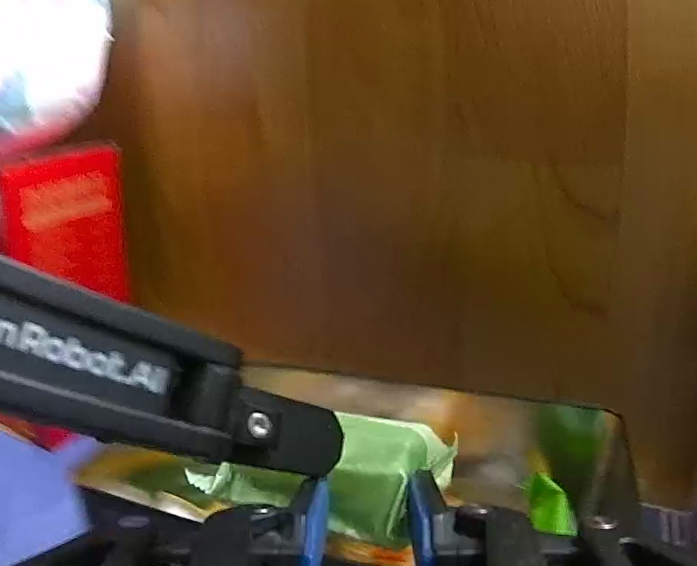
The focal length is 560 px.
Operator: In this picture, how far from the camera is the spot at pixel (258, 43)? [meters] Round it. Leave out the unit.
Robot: 0.32
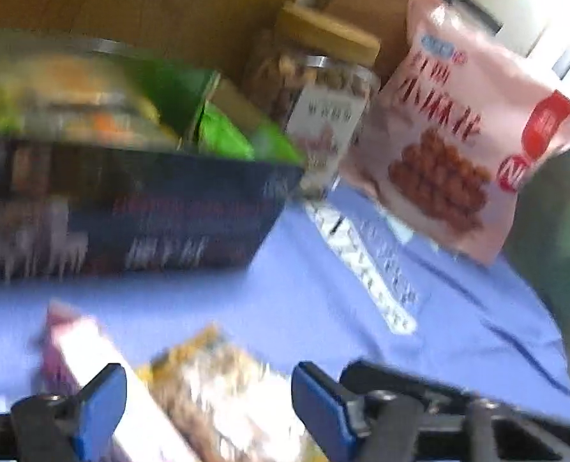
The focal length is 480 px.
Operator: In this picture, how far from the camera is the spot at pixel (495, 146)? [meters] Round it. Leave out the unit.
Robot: 0.44
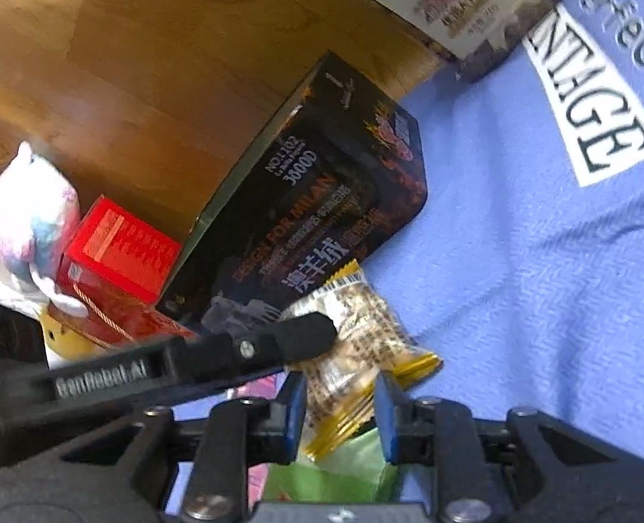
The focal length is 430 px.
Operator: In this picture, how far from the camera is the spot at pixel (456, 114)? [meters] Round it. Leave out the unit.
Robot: 0.24
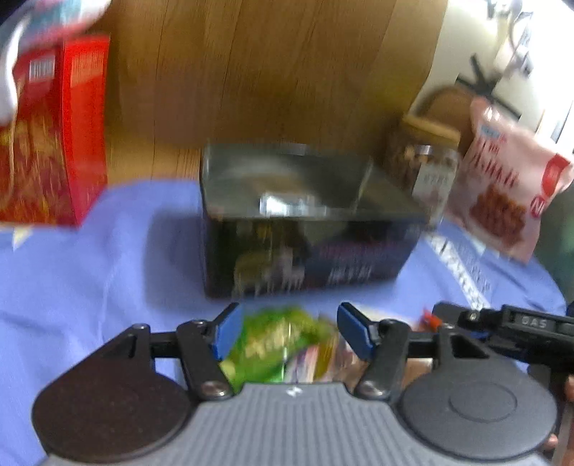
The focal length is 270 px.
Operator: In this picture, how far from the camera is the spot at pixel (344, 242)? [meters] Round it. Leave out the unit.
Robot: 0.20
